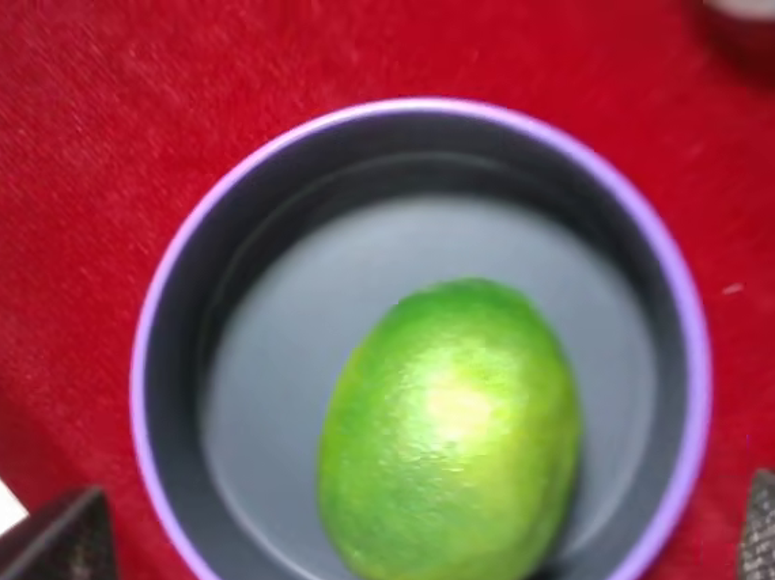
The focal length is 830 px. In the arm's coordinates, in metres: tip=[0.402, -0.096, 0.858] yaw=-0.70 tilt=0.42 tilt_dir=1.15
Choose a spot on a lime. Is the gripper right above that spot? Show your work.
Lime: at (446, 440)
Going straight down, the gripper lands at: (437, 463)
Offset right in the picture: about 0.002 m
Offset up in the picture: about 0.006 m
Picture right, in the arm's axes = (cos(yaw), sin(yaw)) = (cos(-0.70), sin(-0.70)) = (0.765, -0.644)
Picture up, in the arm's axes = (-sin(yaw), cos(yaw)) = (0.644, 0.765)
Move = offset right * picture right + offset up * picture up = 0.002 * (0.765, -0.644) + 0.006 * (0.644, 0.765) = (0.005, 0.003) m
Goal = tip + move = (0.402, -0.096) + (0.005, 0.003) = (0.407, -0.093) m
Distance to move = sqrt(0.005^2 + 0.003^2) = 0.006 m
Lined up (within 0.02 m)? 0.006 < 0.02, so yes
